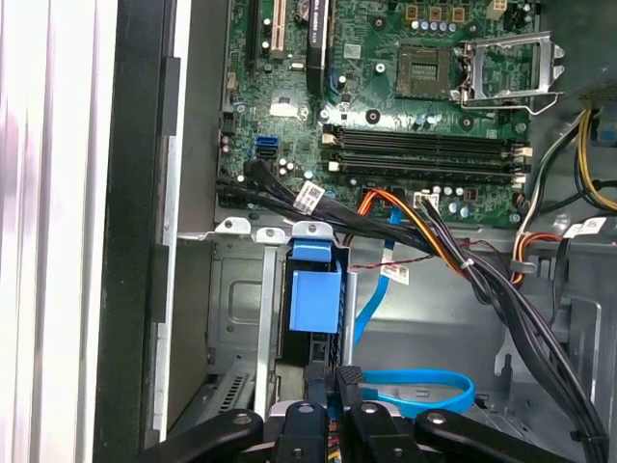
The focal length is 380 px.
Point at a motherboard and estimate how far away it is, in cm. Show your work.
Position in the image: (348, 92)
Edge pixels: (225, 92), (528, 115)
Span in pixels = √((528 - 225)² + (115 - 92)²) = 304 px
Actual span ≈ 24.2 cm
Distance = focal length × actual span / span in pixels = 380 × 24.2 / 304 = 30.2 cm
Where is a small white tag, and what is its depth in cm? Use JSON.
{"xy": [307, 200], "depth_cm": 23.6}
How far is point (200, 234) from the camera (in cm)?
17.3
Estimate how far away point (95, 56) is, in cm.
32.7
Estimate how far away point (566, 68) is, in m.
0.273
